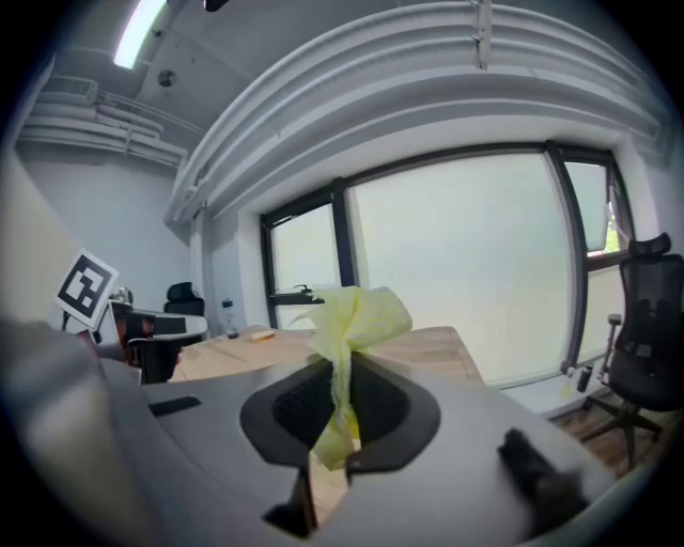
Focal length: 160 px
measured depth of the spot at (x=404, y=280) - 107.0 centimeters
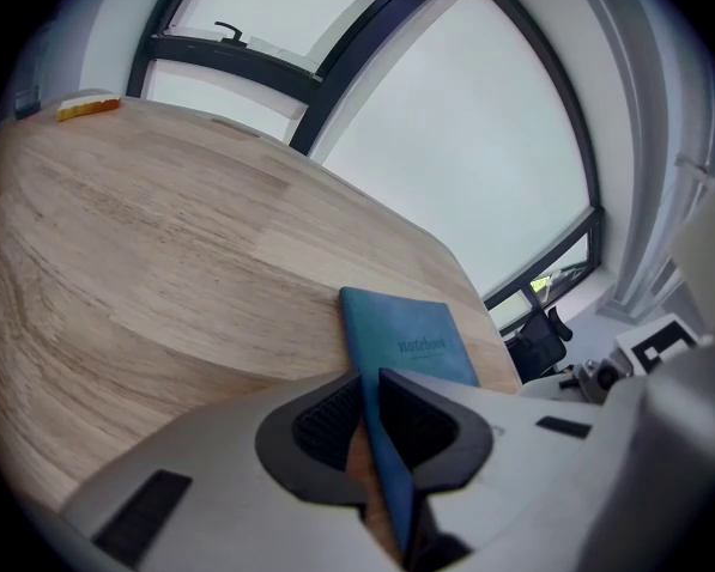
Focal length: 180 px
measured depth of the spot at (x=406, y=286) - 22.5 centimeters
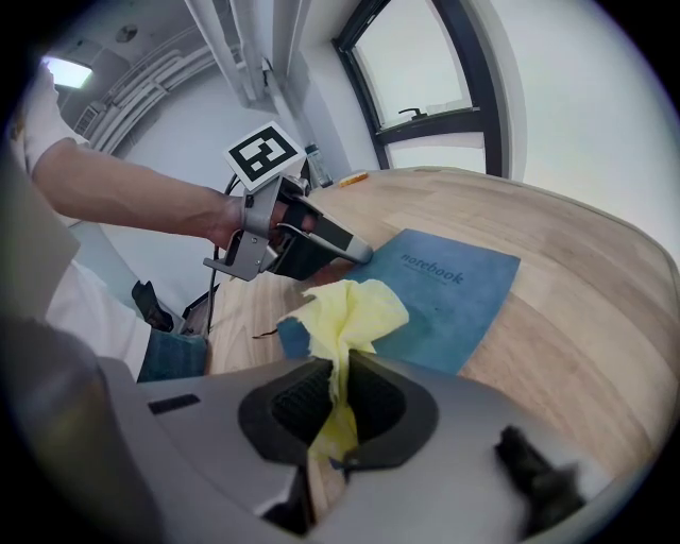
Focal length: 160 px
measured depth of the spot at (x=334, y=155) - 128.7 centimeters
